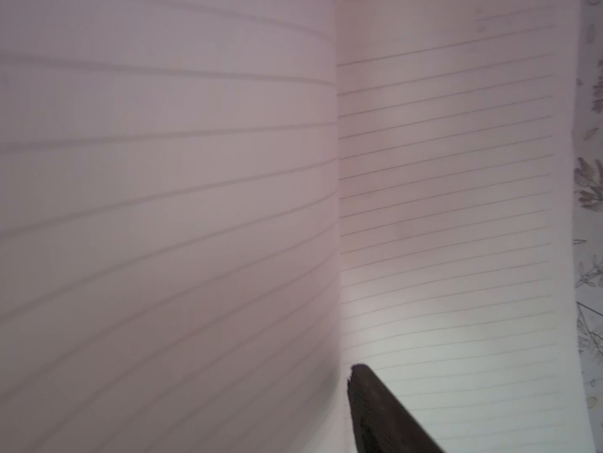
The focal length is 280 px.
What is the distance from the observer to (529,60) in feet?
0.416

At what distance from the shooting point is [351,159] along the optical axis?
0.123 metres

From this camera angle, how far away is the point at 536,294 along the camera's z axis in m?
0.142

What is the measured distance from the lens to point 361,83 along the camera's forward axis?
117mm

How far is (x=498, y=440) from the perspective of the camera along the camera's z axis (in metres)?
0.149

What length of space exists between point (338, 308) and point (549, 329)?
0.307ft

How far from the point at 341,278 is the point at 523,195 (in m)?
0.082

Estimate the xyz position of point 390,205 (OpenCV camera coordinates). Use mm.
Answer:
(37, -8, 129)

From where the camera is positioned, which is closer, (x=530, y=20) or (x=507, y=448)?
(x=530, y=20)

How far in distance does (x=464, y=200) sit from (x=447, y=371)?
0.073 meters

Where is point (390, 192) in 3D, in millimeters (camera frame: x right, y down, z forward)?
(36, -14, 128)

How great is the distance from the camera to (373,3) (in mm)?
112

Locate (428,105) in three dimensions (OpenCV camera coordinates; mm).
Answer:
(50, -46, 124)

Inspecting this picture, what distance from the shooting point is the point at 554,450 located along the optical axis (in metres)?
0.152

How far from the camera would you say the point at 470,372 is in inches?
5.64

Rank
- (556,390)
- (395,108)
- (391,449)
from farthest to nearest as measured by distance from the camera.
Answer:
(556,390), (395,108), (391,449)

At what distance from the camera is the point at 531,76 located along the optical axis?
0.420 feet

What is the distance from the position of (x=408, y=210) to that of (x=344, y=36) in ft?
0.231

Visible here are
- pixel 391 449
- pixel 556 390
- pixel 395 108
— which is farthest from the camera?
pixel 556 390

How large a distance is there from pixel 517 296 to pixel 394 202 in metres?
0.067

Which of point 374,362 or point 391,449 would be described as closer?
point 391,449

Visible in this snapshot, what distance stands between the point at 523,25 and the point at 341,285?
119 mm

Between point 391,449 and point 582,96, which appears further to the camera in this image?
point 582,96
